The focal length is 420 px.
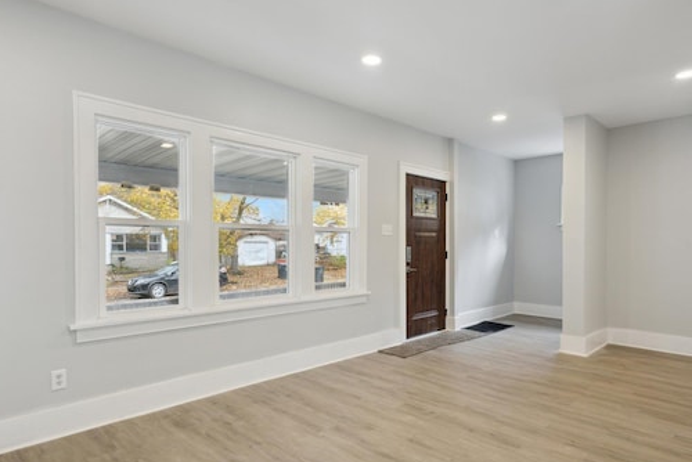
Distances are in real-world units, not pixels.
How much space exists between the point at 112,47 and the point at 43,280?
5.63 ft

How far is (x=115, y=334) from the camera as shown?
10.5ft

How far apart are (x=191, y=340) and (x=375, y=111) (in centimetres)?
315

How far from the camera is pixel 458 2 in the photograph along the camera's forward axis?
2714 millimetres

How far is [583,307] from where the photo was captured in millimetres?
4654

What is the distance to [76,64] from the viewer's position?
3.14 m

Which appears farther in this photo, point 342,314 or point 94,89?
point 342,314

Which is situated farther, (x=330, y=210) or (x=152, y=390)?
(x=330, y=210)

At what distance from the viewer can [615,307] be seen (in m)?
5.18

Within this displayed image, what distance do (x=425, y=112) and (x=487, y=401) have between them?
3243mm

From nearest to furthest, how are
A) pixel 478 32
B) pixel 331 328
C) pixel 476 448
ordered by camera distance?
pixel 476 448, pixel 478 32, pixel 331 328

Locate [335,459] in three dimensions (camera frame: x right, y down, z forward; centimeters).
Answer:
(-6, 138, 251)

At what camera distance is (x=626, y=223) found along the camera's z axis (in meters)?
5.13

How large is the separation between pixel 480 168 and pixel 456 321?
2490 millimetres

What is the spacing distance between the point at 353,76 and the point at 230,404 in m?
3.05

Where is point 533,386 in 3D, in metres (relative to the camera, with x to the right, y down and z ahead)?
(1.71, 1.42, 3.66)

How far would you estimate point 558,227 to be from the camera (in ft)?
22.8

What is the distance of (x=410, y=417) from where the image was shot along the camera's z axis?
3098 mm

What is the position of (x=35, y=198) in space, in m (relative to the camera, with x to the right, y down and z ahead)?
(-2.00, -0.21, 2.95)

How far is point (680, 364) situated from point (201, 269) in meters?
4.99

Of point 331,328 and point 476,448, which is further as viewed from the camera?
point 331,328

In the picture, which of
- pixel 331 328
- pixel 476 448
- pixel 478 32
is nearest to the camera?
pixel 476 448

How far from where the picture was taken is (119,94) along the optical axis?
10.8ft
